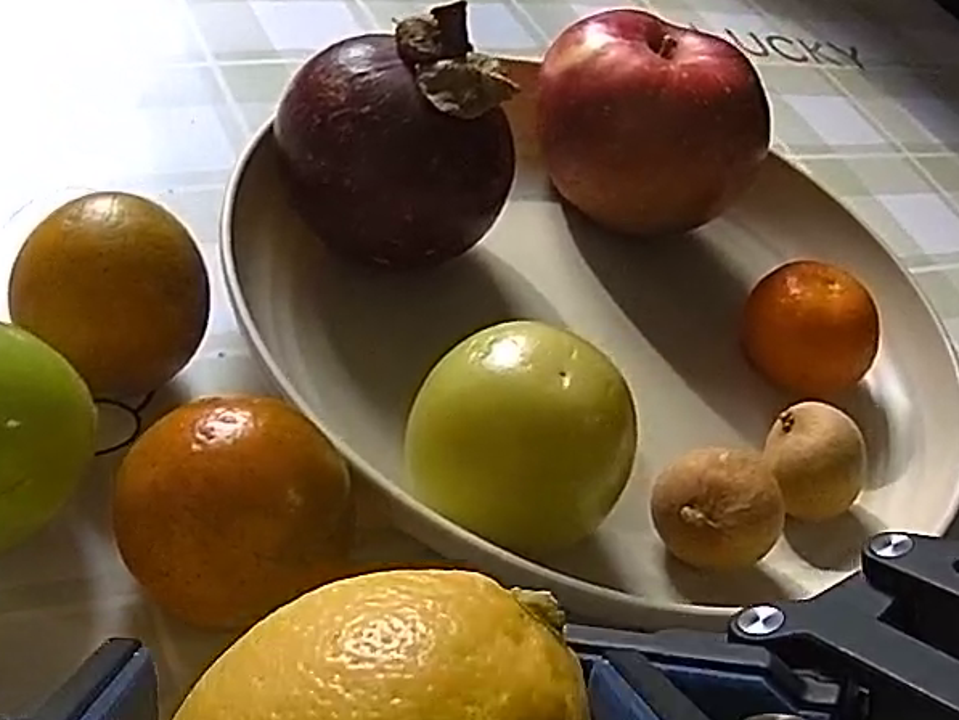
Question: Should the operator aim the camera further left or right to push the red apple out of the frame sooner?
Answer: left

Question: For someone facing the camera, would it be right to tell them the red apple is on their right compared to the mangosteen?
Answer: no

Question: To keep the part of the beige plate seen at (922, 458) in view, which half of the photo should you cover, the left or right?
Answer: left

